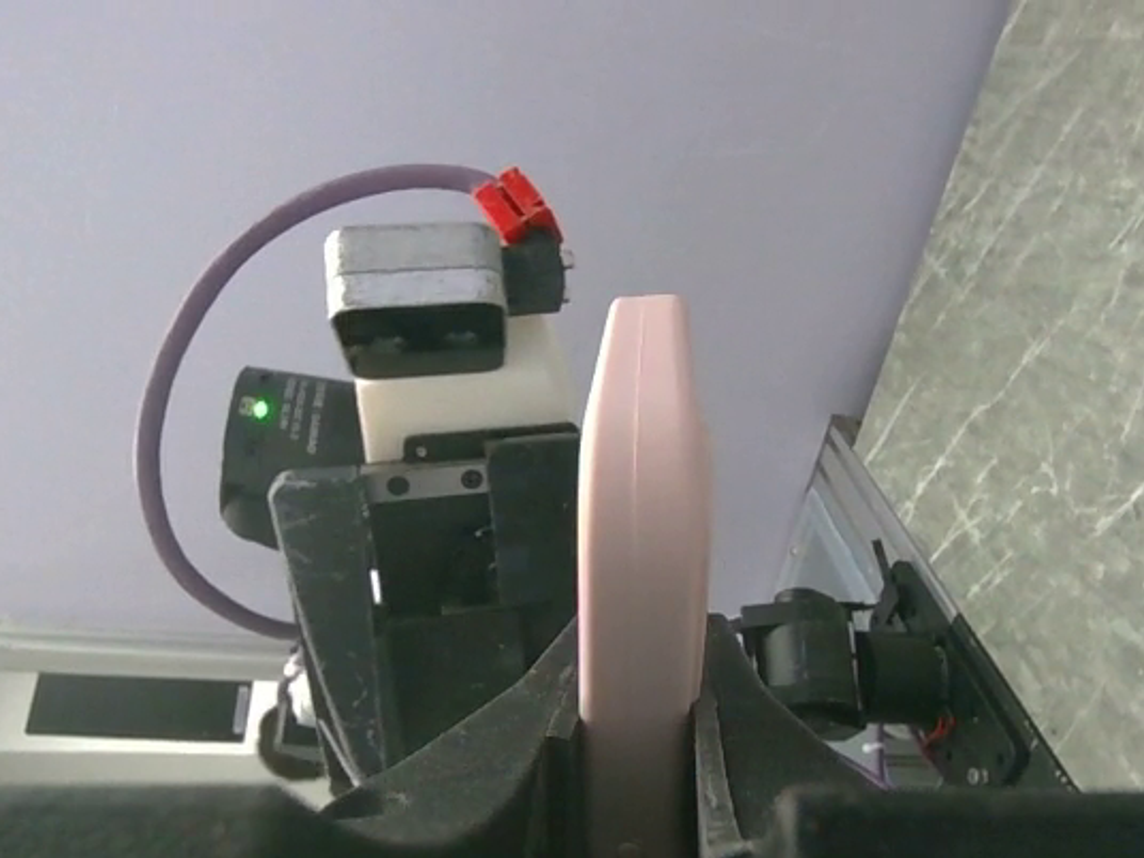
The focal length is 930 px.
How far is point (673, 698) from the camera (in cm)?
9.7
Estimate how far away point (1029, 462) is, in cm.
57.5
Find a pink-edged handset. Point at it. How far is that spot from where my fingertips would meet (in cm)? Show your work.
Where the fingertips would meet: at (655, 624), depth ≈ 14.9 cm
Pink-edged handset: at (645, 449), depth ≈ 9.5 cm
Ahead = object depth - fingertip depth = 9.5 - 14.9 = -5.4 cm
Right of the fingertips ≈ 0.1 cm
Down from the fingertips ≈ -2.5 cm
Straight-line distance = √(ahead² + right² + down²) = √((-5.4)² + 0.1² + (-2.5)²) = 6.0 cm
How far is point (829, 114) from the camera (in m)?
0.701
